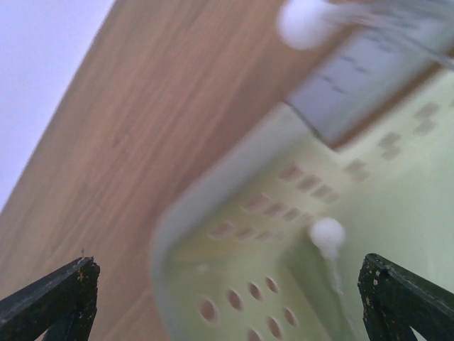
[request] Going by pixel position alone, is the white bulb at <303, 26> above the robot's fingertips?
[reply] Yes.
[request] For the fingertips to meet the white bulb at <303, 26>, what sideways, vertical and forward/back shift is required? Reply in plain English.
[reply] The fingertips will meet the white bulb at <303, 26> after a gripper-frame move of 4.6 centimeters right, 8.0 centimeters up and 11.8 centimeters forward.
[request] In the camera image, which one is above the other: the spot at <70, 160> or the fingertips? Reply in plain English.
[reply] The spot at <70, 160> appears above the fingertips in the camera image.
